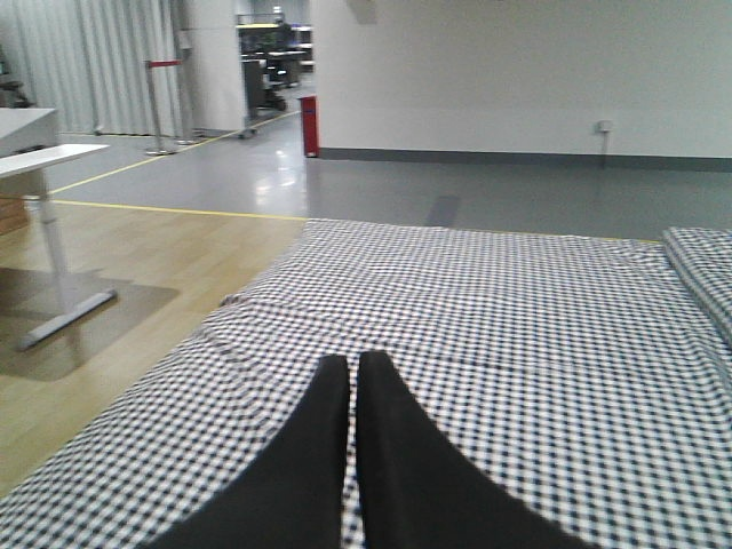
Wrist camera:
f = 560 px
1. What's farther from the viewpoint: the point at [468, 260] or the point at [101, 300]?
The point at [101, 300].
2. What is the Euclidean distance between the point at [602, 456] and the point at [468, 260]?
0.74m.
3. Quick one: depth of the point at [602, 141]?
4.61m.
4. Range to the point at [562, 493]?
0.71m.
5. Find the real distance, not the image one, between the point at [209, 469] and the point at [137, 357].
1.38m.
